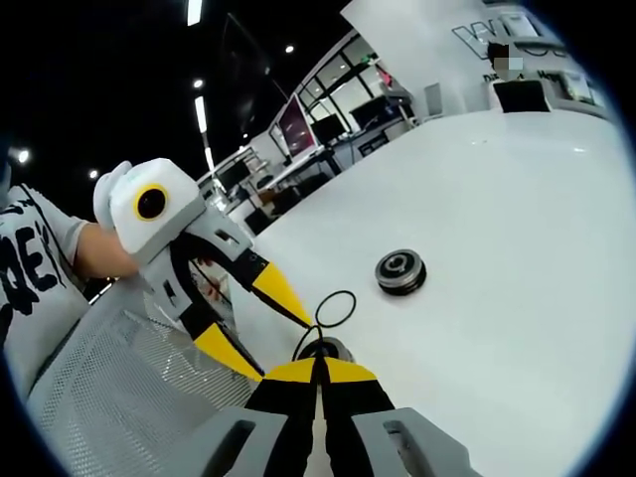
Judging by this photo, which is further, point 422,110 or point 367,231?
point 422,110

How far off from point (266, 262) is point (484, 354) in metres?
0.154

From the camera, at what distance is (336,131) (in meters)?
2.325

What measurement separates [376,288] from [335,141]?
2579mm

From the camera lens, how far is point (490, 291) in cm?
11.4

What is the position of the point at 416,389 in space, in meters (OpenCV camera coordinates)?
(0.058, 0.081, 0.098)

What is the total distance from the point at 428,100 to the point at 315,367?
2.478 meters

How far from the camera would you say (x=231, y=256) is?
139 millimetres

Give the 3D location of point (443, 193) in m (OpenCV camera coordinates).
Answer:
(0.174, -0.085, 0.249)

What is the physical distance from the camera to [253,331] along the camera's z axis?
0.234 meters

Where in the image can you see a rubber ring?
[335,307]

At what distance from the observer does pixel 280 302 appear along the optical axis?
0.128 m

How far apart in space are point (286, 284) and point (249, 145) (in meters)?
5.190

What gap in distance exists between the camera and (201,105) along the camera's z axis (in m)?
1.957

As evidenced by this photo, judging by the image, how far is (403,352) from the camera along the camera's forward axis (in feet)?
0.405

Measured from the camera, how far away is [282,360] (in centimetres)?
17.5

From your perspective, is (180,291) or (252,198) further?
(252,198)

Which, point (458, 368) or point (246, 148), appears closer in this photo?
point (458, 368)
